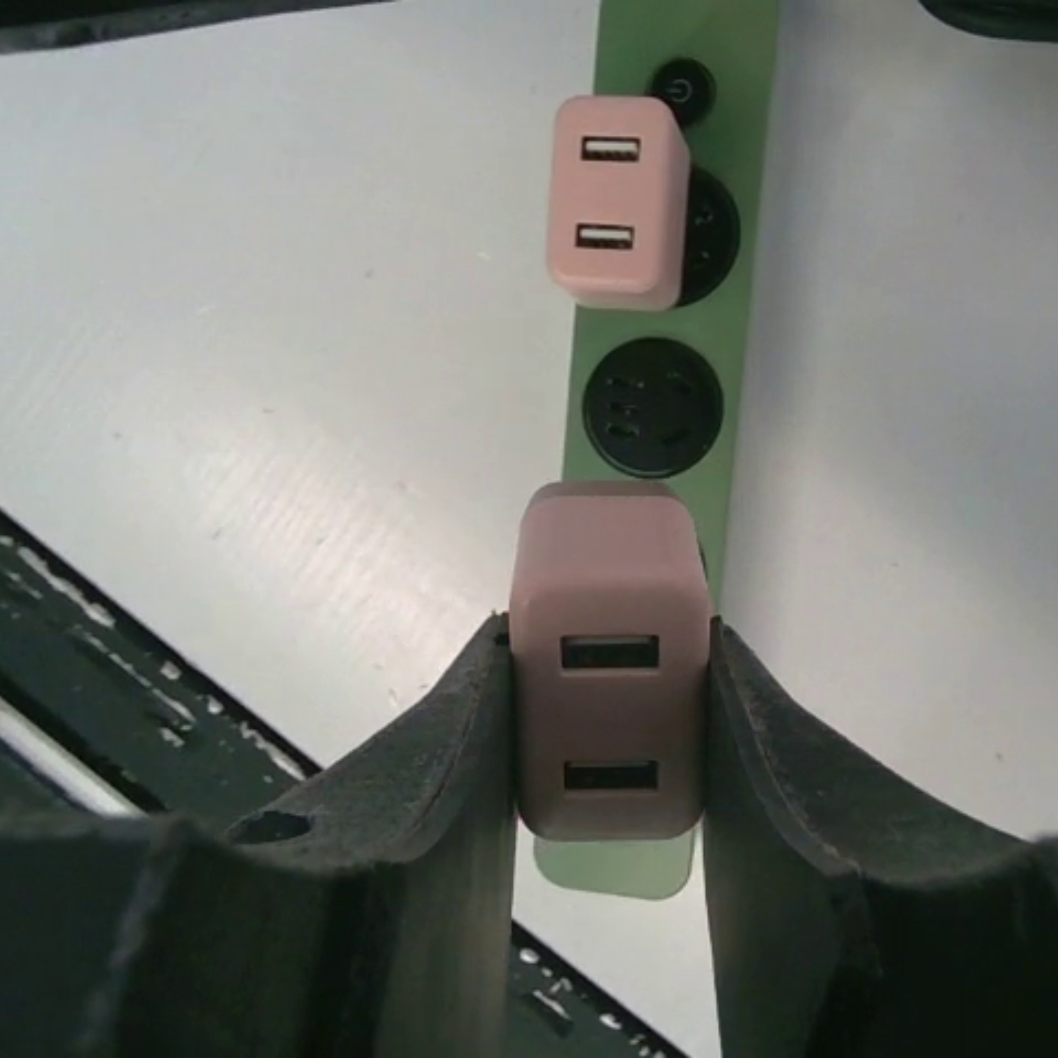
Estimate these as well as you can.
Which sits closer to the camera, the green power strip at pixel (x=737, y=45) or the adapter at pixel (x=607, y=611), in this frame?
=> adapter
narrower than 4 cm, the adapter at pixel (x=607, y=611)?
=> yes
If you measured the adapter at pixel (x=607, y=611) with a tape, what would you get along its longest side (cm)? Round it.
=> 5
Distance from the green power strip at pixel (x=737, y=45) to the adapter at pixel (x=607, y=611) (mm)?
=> 177
